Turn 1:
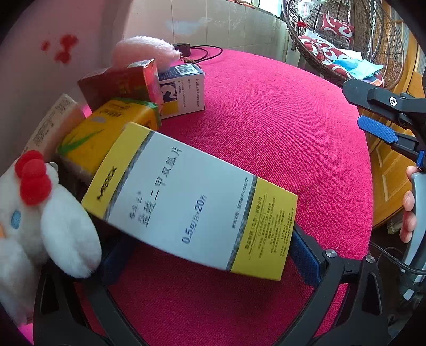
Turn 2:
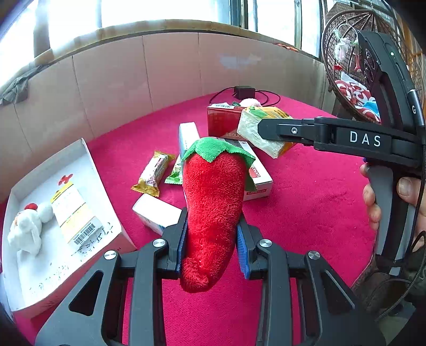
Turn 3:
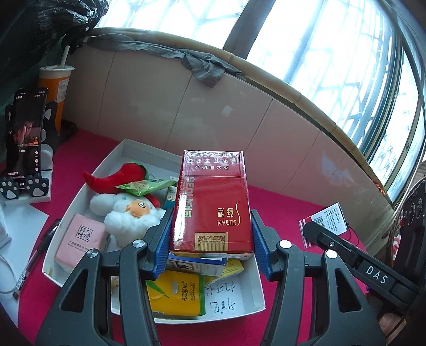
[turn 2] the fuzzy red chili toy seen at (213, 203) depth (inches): 3.8
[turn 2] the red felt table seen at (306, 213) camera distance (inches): 7.4
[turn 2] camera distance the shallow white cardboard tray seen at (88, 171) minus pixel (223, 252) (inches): 7.0
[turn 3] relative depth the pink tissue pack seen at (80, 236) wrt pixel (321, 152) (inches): -12.6
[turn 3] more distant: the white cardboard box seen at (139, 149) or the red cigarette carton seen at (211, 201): white cardboard box
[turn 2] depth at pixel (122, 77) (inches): 13.4
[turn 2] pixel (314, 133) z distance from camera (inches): 3.2
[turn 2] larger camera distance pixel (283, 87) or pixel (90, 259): pixel (283, 87)
